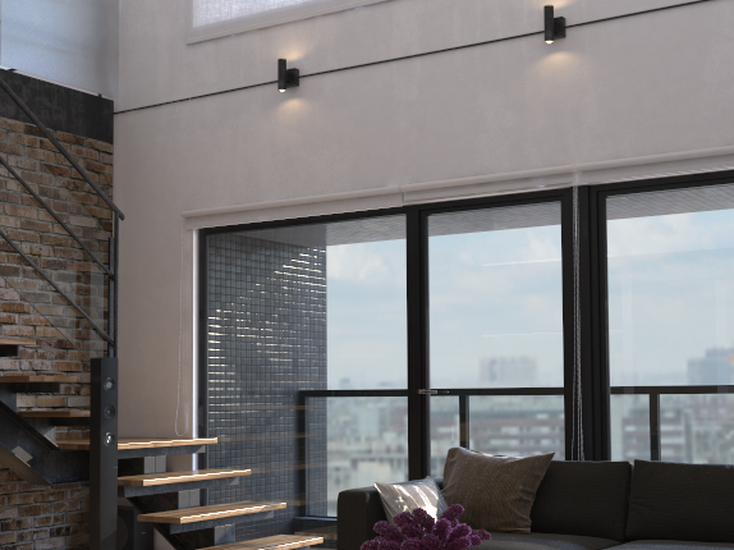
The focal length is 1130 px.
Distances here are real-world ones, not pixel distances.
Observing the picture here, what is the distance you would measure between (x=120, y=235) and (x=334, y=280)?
1.70 m

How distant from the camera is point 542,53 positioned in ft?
19.4

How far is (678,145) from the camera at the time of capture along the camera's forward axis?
17.9ft

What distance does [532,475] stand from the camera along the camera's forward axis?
5.10 metres

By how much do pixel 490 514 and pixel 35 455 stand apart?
8.91ft

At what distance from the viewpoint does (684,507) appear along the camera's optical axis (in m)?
4.74

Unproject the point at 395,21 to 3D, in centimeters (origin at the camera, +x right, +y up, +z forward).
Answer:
(17, 142, 645)

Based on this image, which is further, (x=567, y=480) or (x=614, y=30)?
(x=614, y=30)

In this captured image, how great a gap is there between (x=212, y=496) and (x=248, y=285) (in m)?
1.32

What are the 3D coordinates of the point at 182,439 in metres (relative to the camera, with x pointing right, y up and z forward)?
(-1.10, -0.99, 6.83)

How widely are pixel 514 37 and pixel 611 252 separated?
4.15 feet

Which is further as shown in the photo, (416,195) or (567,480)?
(416,195)

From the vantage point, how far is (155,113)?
7.44m

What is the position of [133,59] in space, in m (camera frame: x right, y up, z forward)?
(-1.52, 1.40, 7.59)

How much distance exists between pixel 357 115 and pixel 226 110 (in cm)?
99

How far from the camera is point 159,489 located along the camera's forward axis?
6.25 meters

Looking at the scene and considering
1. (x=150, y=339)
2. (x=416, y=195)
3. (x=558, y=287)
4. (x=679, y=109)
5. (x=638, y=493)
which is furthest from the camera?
(x=150, y=339)

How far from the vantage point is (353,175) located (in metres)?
6.53

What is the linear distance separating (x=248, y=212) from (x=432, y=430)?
179 centimetres

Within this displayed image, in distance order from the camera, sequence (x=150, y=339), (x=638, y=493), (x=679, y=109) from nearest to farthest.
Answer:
1. (x=638, y=493)
2. (x=679, y=109)
3. (x=150, y=339)

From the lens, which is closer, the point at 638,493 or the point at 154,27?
the point at 638,493

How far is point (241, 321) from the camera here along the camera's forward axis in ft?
22.9

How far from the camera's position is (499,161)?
19.7 ft
